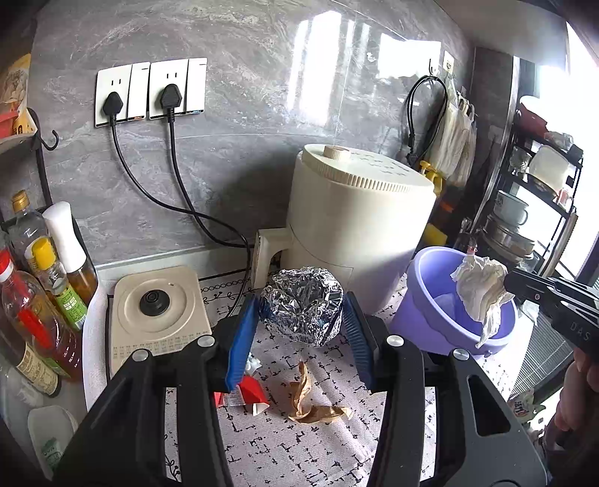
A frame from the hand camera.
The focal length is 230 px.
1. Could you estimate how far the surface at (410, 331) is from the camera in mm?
263 mm
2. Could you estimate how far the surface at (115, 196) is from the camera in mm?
284 mm
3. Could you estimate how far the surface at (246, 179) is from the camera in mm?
397 mm
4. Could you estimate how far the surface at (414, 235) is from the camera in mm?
309 mm
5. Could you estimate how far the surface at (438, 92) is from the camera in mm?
485 mm
